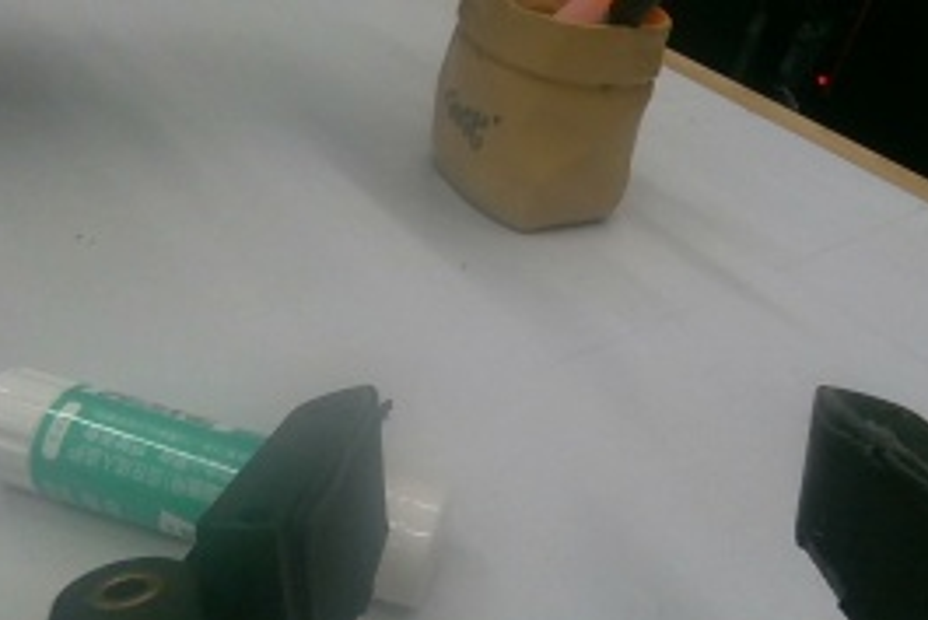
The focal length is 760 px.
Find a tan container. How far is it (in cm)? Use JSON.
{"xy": [544, 78], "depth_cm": 25.2}
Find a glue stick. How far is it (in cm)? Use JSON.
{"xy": [85, 446], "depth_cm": 15.0}
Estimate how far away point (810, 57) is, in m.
1.83
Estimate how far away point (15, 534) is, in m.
0.16
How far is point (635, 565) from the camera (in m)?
0.18
